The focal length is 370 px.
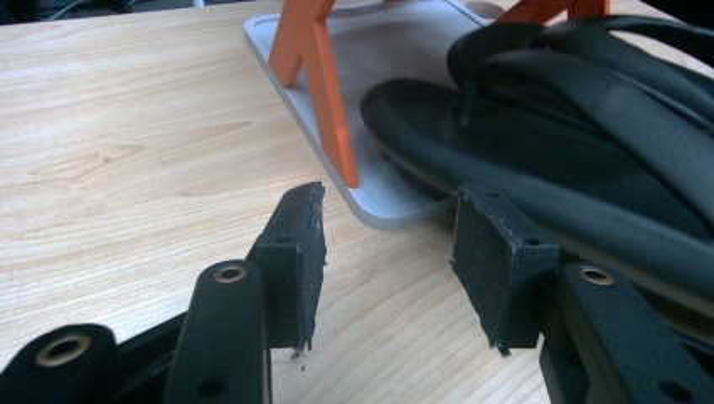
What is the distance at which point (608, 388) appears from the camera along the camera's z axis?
0.051 meters

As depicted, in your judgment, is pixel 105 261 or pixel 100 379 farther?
pixel 105 261

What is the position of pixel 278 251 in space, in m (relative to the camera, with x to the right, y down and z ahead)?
(-0.016, 0.010, 0.075)

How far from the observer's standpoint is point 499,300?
8.0 centimetres

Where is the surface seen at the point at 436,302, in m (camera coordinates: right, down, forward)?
(0.041, 0.052, 0.189)

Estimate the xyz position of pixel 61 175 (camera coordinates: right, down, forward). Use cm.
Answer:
(-17.9, -1.6, 21.9)

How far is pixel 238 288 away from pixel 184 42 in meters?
0.332

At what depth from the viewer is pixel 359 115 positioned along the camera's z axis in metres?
0.267

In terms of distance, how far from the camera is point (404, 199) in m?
0.221

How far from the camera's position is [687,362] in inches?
1.99

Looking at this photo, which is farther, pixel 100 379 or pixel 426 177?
pixel 426 177

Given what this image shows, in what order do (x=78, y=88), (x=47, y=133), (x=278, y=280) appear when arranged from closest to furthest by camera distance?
(x=278, y=280)
(x=47, y=133)
(x=78, y=88)

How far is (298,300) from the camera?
0.078m

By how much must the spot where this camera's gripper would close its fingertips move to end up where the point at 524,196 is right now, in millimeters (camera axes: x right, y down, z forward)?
(58, -10, 34)

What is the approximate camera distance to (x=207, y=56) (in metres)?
0.315

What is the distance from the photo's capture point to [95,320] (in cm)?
16.7

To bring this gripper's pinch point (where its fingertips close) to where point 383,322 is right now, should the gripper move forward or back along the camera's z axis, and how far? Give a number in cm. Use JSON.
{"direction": "forward", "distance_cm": 6.6}

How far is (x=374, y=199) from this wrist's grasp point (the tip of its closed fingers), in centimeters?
10.5

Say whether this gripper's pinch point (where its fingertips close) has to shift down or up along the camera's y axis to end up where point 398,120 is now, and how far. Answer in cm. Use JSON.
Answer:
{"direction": "up", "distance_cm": 5.0}

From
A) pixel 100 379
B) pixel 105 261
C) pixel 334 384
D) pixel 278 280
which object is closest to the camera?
pixel 100 379

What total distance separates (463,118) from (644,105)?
88 millimetres

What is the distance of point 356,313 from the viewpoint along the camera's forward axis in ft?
0.593

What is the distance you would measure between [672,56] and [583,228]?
41.9cm

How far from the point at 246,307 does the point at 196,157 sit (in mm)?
202

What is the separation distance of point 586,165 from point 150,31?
367mm

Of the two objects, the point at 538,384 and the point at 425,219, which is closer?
the point at 538,384
